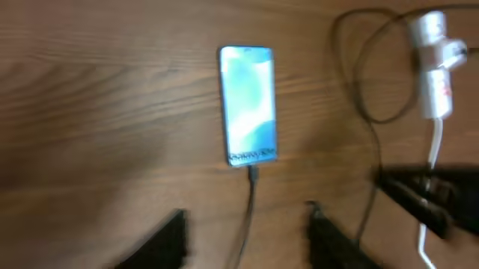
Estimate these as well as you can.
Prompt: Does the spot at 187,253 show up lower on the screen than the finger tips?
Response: yes

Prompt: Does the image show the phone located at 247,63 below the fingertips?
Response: no

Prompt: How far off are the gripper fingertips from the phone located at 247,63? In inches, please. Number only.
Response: 9.9

